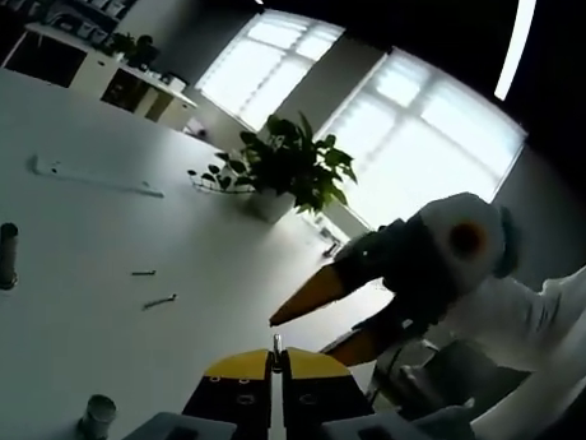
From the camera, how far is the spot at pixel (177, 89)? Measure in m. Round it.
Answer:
3.26 m
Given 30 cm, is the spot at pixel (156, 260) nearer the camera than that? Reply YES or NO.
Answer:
NO
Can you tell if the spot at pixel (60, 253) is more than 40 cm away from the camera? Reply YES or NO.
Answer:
NO
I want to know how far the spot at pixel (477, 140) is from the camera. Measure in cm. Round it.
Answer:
213 cm
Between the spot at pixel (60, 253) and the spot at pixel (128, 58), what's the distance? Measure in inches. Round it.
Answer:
137 in
